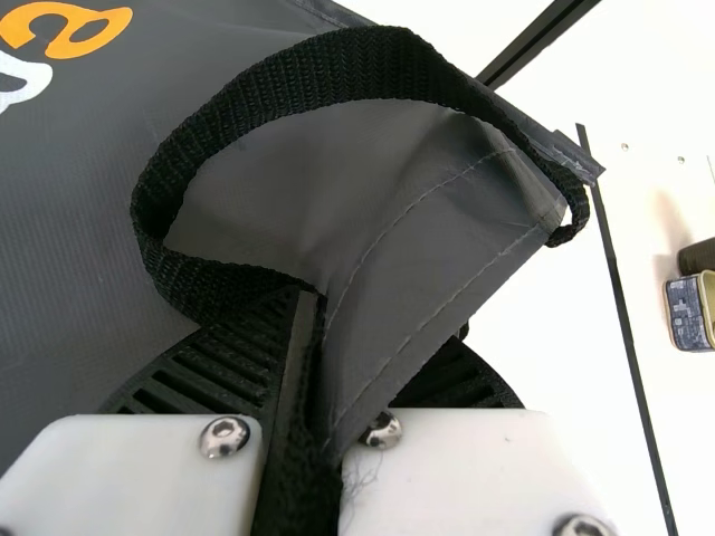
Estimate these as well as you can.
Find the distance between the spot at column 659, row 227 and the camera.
60.2 centimeters
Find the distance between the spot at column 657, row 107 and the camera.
68.2 centimeters
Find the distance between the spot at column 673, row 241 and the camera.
60.8 centimeters
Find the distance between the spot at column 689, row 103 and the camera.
73.1 centimeters
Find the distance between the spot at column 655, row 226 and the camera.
59.9 centimeters
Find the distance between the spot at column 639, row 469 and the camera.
46.6 centimeters
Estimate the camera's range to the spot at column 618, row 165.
59.8 centimeters
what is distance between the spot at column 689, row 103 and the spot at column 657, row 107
10.4 centimeters
